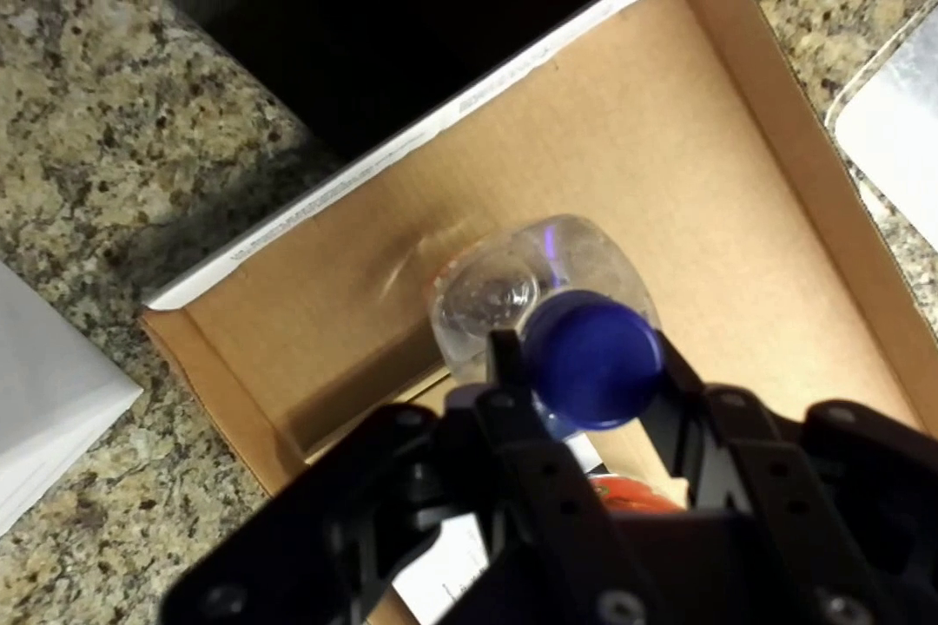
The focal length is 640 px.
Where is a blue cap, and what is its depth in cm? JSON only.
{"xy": [591, 350], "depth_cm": 14.3}
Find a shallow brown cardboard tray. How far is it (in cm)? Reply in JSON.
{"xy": [654, 135], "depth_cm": 34.2}
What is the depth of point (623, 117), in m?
0.339
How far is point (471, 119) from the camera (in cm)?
33.0
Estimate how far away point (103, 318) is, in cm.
32.8
